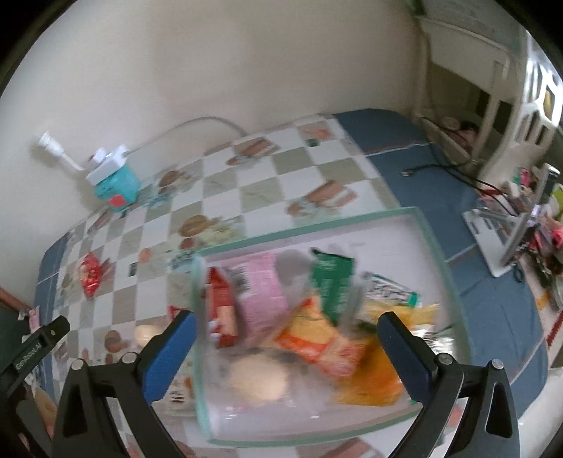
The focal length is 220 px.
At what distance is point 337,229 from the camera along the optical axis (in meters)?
0.259

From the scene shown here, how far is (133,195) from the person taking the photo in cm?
38.9

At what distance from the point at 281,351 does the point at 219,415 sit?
0.385 feet

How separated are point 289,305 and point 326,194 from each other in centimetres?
16.7

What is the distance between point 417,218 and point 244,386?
10.74 inches

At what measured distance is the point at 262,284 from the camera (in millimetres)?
215

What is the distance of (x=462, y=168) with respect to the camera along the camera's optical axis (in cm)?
29.3

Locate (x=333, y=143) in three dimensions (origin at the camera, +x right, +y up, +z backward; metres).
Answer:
(0.089, 0.194, -0.362)

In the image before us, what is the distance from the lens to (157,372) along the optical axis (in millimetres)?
61

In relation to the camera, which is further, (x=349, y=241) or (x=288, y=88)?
(x=288, y=88)

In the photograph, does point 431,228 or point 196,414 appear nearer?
point 196,414

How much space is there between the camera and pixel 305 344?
0.532ft

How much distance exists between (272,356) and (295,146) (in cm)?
34.9

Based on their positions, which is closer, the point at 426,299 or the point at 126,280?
the point at 426,299

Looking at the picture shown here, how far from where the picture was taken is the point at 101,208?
0.421 metres

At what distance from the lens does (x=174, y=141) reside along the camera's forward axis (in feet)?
1.245

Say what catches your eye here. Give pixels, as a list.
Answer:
- clear tray (436, 246)

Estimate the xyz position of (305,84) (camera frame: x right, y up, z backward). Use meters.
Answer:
(0.041, 0.339, -0.353)
